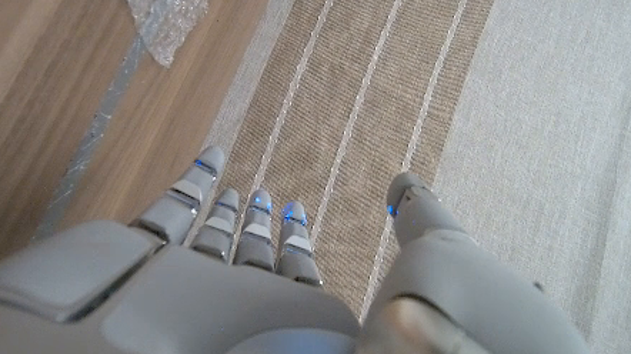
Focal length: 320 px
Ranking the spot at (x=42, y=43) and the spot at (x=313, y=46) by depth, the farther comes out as the spot at (x=313, y=46).
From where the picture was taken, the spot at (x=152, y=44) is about 236 millimeters away.
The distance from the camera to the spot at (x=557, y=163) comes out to 589 millimeters.
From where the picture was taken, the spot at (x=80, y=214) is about 228 millimeters away.
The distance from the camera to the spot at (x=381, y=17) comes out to 567 millimeters.
